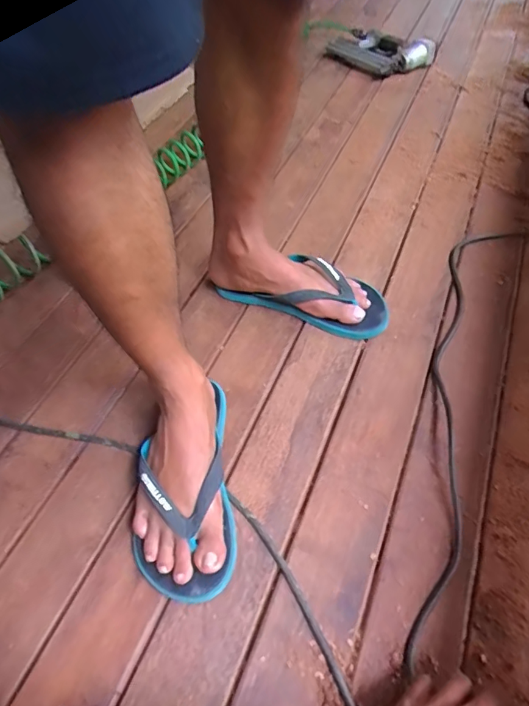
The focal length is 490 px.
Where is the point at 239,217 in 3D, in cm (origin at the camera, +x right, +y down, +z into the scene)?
(-3.2, -17.3, 62.5)

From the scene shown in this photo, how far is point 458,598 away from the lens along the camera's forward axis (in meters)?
0.475

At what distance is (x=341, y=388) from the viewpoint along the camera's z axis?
63.6 centimetres

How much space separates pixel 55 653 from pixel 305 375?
0.405 meters

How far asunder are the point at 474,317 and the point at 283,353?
27.8 centimetres

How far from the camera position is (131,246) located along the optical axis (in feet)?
1.186

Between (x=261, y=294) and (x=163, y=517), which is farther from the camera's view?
(x=261, y=294)

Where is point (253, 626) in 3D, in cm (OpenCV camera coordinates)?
(-1.1, 26.3, 47.1)

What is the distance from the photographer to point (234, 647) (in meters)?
0.460

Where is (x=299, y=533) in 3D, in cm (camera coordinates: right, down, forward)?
(3.8, 19.4, 52.4)

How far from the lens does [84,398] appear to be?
2.157 feet

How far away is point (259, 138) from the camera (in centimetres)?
55.5

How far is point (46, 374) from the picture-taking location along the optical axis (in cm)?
69.2

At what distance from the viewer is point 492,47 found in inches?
49.66

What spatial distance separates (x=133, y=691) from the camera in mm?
443

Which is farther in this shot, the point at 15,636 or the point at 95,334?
the point at 95,334

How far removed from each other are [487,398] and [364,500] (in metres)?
0.212

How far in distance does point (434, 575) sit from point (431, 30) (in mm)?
1449

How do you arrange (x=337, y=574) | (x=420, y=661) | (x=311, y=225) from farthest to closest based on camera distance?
(x=311, y=225), (x=337, y=574), (x=420, y=661)

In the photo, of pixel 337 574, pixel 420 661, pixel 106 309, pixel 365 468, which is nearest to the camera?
pixel 106 309

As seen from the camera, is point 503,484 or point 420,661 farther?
point 503,484

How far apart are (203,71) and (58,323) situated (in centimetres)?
44.4

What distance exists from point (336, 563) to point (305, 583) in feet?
0.124
